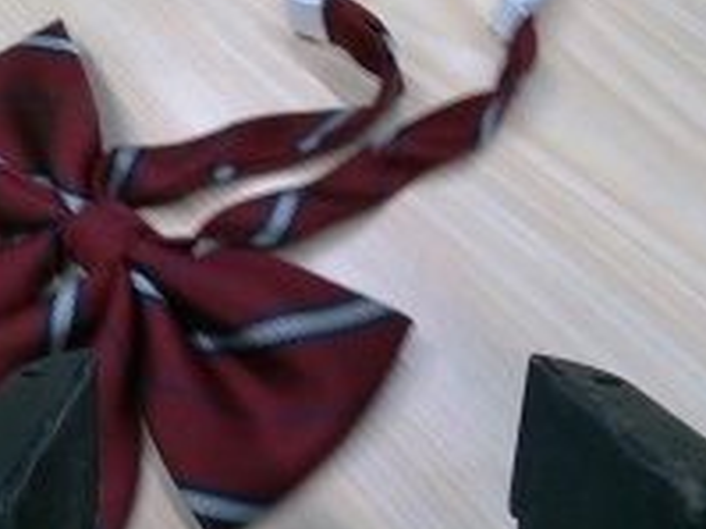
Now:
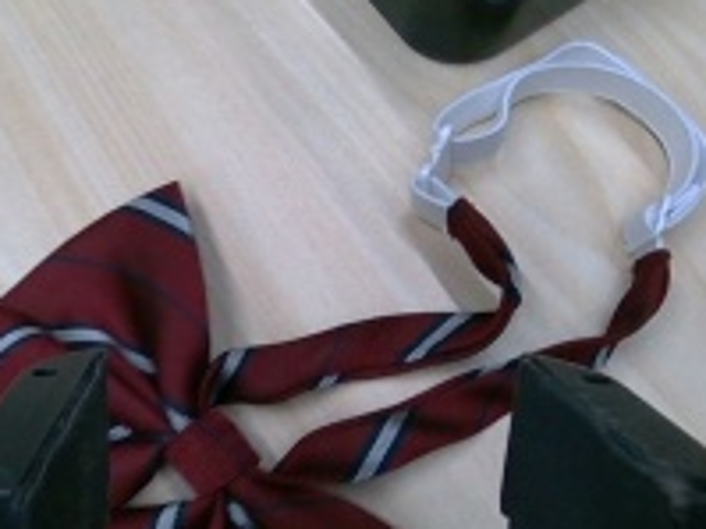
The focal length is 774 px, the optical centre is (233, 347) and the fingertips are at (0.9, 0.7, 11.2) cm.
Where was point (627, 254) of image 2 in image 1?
[499, 44]
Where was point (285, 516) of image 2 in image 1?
[191, 274]
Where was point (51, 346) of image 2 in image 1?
out of view
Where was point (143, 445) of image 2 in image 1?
[40, 233]
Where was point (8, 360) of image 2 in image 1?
out of view
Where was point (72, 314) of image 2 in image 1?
out of view
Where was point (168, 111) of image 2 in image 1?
out of view
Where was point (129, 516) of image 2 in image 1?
[30, 305]
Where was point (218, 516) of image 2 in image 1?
[121, 285]
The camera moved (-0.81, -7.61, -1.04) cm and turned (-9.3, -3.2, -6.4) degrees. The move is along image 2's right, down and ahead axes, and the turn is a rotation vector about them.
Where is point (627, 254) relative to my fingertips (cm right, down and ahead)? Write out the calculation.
Match in image 1: (499, 44)
Lens distortion: small
Corrected for the turn = (499, 44) rotated by (9.3, 3.2, 6.4) degrees = (615, -83)
Parallax in y = -83 - 254 = -337 px
Pixels from centre = -83 - 347 = -430 px
Depth = (focal length · move down - pixels from centre · move ahead) / parallax = (774 · (-7.61) - (-430) · (-1.04)) / (-337) = (-5890.14 - 447.2) / (-337) = -6337.34 / (-337) = 18.8 cm
Right of the camera = (x - centre x) · depth / focal length = (627 - 233) · 18.8 / 774 = 9.6 cm
Down from the camera = (y - centre y) · depth / focal length = (254 - 347) · 18.8 / 774 = -2.3 cm
Offset = (right, down, depth) - fingertips = (9.6, -2.3, 18.8) - (0.9, 0.7, 11.2) = (8.7, -3.0, 7.6) cm
Between the fingers? no
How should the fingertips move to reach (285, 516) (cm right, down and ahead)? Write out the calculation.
Match in image 1: (191, 274)
Lens distortion: small
Corrected for the turn = (191, 274) rotated by (9.3, 3.2, 6.4) degrees = (249, 143)
Parallax in y = 143 - 516 = -373 px
Pixels from centre = 143 - 347 = -204 px
Depth = (focal length · move down - pixels from centre · move ahead) / parallax = (774 · (-7.61) - (-204) · (-1.04)) / (-373) = (-5890.14 - 212.16) / (-373) = -6102.3 / (-373) = 16.4 cm
Right of the camera = (x - centre x) · depth / focal length = (285 - 233) · 16.4 / 774 = 1.1 cm
Down from the camera = (y - centre y) · depth / focal length = (516 - 347) · 16.4 / 774 = 3.6 cm
Offset = (right, down, depth) - fingertips = (1.1, 3.6, 16.4) - (0.9, 0.7, 11.2) = (0.2, 2.9, 5.2) cm
Between the fingers? no
